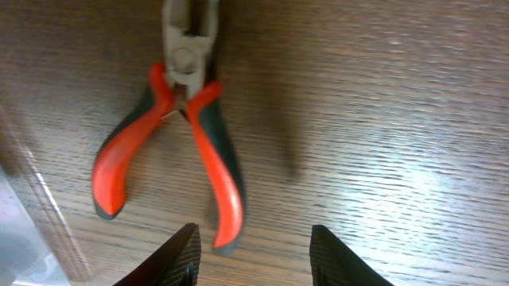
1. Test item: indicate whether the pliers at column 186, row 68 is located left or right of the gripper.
Left
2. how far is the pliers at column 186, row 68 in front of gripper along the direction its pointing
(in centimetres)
About 1.2 cm
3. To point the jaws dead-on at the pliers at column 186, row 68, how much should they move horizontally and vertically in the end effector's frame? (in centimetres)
2.1 cm to the left and 5.8 cm up
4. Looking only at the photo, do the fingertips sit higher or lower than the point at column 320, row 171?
Lower
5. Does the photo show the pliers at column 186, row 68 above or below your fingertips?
Above
